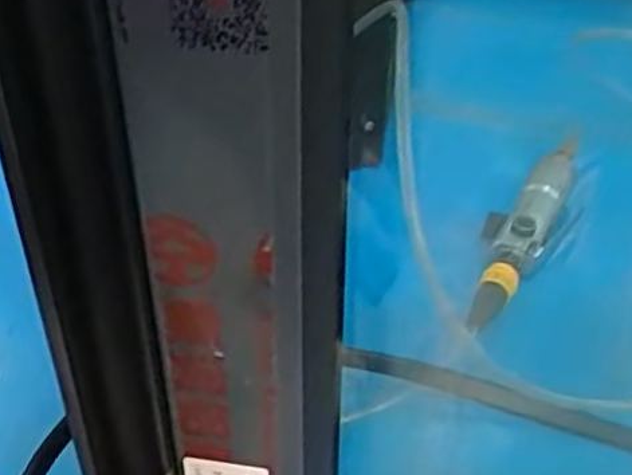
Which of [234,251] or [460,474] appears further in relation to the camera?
[460,474]

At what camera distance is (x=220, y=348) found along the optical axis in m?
0.248

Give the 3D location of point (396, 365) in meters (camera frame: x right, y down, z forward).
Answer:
(0.053, 0.085, 0.543)

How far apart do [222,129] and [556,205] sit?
53.5 cm

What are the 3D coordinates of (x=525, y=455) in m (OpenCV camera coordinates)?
(0.134, 0.139, 0.523)

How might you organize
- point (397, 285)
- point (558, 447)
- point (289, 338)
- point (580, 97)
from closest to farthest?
point (289, 338)
point (558, 447)
point (397, 285)
point (580, 97)

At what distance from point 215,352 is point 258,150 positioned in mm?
76

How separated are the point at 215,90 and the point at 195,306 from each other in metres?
0.072

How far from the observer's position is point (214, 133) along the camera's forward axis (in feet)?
0.656

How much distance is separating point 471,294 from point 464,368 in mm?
75

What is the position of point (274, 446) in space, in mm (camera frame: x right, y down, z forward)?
(-14, 69, 272)

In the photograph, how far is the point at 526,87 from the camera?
2.998ft

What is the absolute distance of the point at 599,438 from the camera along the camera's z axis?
0.517 m

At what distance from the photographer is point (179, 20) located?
0.607ft

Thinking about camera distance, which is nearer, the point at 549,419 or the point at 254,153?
the point at 254,153

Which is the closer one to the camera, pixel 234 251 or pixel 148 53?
pixel 148 53

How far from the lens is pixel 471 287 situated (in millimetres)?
618

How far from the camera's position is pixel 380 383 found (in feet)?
1.781

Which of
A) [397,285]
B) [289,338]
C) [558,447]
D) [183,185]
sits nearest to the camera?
[183,185]

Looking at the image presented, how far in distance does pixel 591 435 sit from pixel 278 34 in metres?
0.419

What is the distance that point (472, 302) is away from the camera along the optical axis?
59.9 centimetres

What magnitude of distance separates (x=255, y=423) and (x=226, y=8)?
140mm

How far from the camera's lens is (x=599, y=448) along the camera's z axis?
0.515 metres
